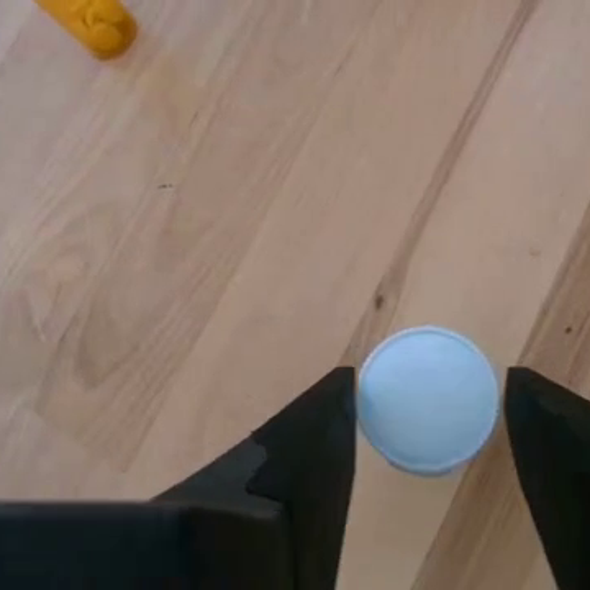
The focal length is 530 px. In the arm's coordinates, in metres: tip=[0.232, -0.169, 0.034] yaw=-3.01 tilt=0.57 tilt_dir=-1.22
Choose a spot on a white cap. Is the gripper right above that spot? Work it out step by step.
White cap: at (428, 387)
Going straight down, the gripper lands at: (425, 393)
Error right in the picture ≈ 0.001 m
Error up in the picture ≈ 0.001 m
Picture right, in the arm's axes = (cos(yaw), sin(yaw)) = (cos(-3.01), sin(-3.01)) = (-0.991, -0.131)
Picture up, in the arm's axes = (-sin(yaw), cos(yaw)) = (0.131, -0.991)
Move = error right × picture right + error up × picture up = 0.001 × (-0.991, -0.131) + 0.001 × (0.131, -0.991) = (-0.001, -0.001) m
Goal = tip + move = (0.232, -0.169) + (-0.001, -0.001) = (0.231, -0.170) m
Length of the move = √((-0.001)² + (-0.001)²) = 0.001 m
Lined up (within 0.02 m)? 0.001 < 0.02, so yes
